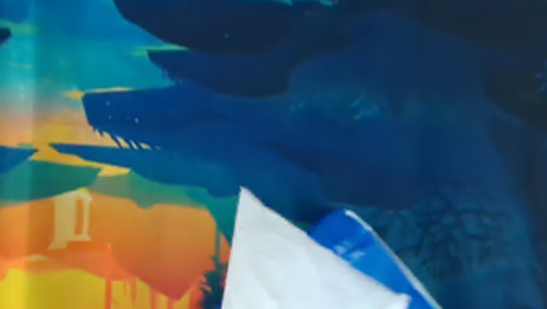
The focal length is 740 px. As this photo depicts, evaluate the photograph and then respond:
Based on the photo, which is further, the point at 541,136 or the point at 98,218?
the point at 541,136

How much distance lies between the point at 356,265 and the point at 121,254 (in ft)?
0.411

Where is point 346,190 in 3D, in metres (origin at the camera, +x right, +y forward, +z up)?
(0.040, 0.406, -0.020)

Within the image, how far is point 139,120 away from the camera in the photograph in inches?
15.34

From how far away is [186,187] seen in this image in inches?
15.50

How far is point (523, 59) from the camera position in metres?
0.419

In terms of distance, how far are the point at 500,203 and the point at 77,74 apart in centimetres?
24.1

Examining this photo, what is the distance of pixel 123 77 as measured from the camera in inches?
15.27

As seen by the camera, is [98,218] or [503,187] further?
[503,187]

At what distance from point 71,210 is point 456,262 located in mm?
213

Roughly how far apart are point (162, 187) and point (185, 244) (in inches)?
1.32

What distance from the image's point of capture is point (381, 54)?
1.337ft

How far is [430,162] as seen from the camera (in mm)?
412

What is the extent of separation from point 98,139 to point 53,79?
39mm

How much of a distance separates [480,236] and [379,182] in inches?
2.55

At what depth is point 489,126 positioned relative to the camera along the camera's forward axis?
417 mm

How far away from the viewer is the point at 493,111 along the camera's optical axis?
417 millimetres

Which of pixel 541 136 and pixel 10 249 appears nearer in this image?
pixel 10 249

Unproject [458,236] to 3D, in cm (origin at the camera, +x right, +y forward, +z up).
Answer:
(10.2, 41.5, -4.5)

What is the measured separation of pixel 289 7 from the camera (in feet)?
1.314

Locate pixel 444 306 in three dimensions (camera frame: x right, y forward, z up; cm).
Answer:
(9.5, 41.4, -8.5)
